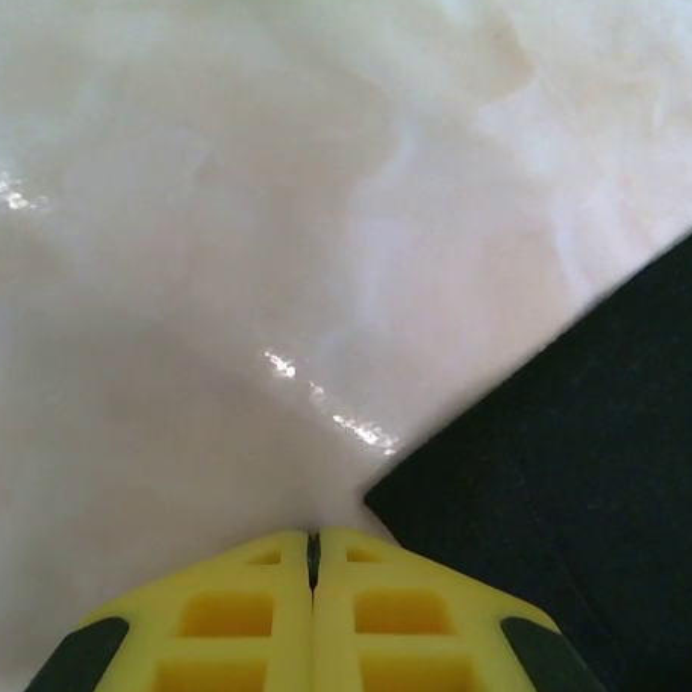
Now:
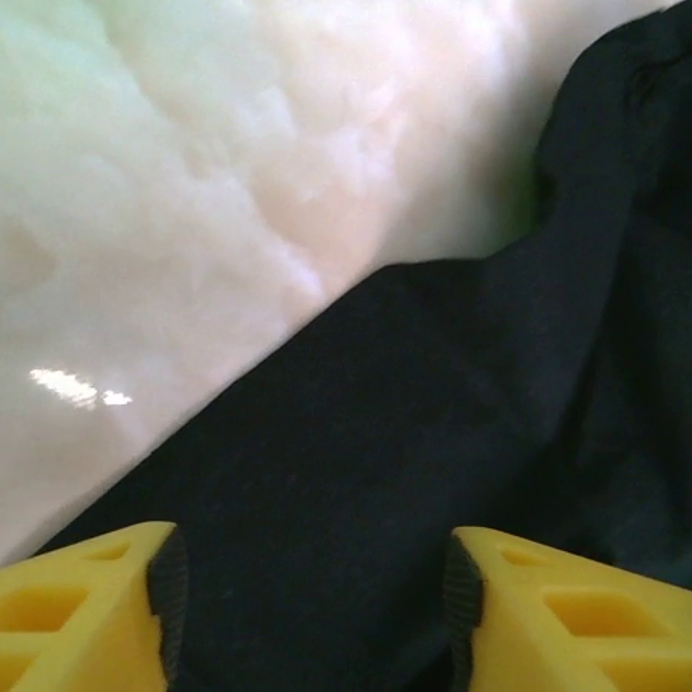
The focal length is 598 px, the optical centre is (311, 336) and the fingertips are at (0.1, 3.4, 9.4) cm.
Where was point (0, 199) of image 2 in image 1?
out of view
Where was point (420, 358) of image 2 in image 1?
out of view
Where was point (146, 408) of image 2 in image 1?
[589, 255]
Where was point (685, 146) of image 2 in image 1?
out of view
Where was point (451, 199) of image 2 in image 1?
out of view
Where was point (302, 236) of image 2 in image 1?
out of view
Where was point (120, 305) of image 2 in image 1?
[583, 129]
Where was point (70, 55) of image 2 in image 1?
out of view
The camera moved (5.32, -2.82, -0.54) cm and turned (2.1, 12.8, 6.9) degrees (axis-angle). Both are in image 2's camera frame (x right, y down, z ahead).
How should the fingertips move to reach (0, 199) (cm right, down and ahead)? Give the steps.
Match in image 1: out of view, so can't triangulate
Depth ~ 10.0 cm
Right of the camera = (x - centre x) * depth / focal length = (0 - 311) * 10.0 / 598 = -5.2 cm
Down from the camera = (y - centre y) * depth / focal length = (199 - 336) * 10.0 / 598 = -2.3 cm
From the fingertips = (right, down, depth) - fingertips = (-5.2, -2.3, 10.0) - (0.1, 3.4, 9.4) = (-5.3, -5.7, 0.6) cm
Between the fingers? no
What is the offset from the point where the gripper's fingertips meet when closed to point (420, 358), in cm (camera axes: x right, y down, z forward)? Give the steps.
Match in image 1: out of view, so can't triangulate
Depth ~ 13.8 cm
Right of the camera = (x - centre x) * depth / focal length = (420 - 311) * 13.8 / 598 = 2.5 cm
Down from the camera = (y - centre y) * depth / focal length = (358 - 336) * 13.8 / 598 = 0.5 cm
From the fingertips = (right, down, depth) - fingertips = (2.5, 0.5, 13.8) - (0.1, 3.4, 9.4) = (2.4, -2.9, 4.4) cm
Between the fingers? no
